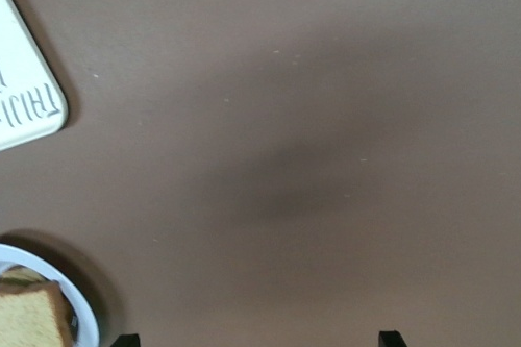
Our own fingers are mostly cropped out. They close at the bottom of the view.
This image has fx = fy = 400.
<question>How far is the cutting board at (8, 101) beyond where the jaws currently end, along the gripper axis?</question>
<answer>Approx. 277 mm</answer>
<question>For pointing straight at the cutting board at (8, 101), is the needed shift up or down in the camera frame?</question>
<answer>Up</answer>
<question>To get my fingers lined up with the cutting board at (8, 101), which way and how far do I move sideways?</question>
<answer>Left 282 mm</answer>
